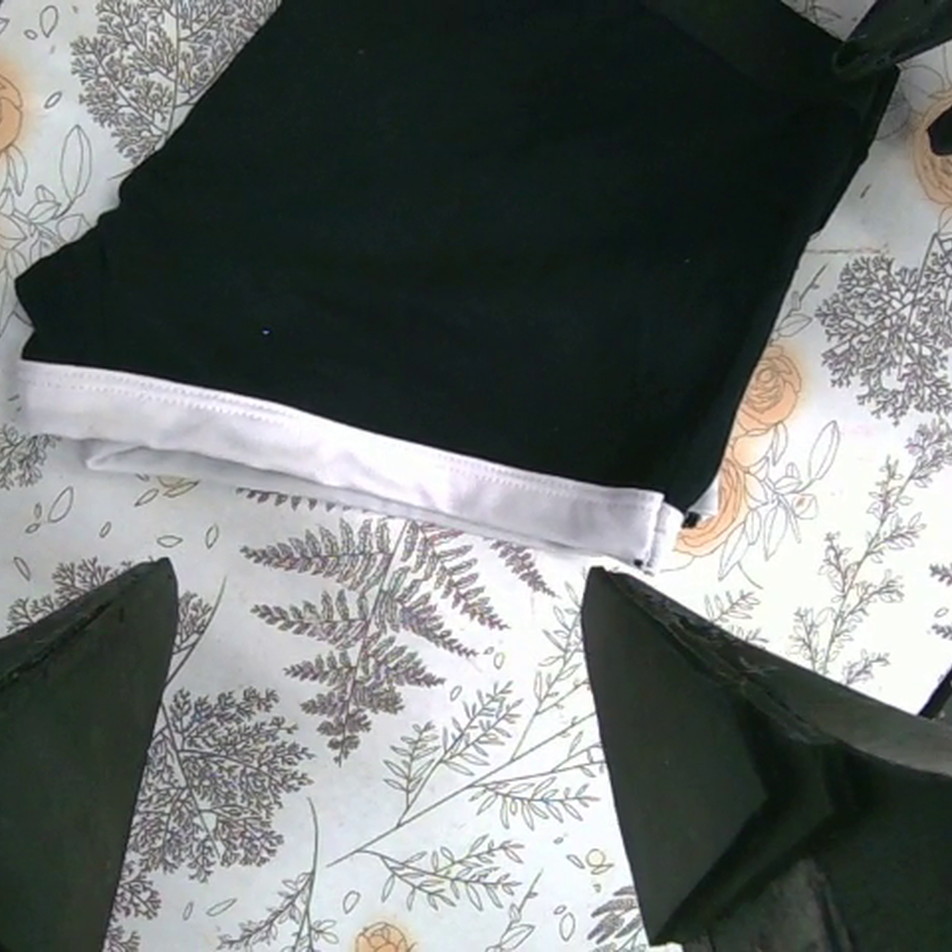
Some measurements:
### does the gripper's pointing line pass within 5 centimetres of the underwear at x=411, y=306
Yes

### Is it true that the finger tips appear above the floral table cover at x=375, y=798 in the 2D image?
Yes

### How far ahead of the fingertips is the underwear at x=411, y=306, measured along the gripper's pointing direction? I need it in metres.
0.114 metres

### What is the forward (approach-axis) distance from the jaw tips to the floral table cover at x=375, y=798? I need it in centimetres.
1.2 centimetres

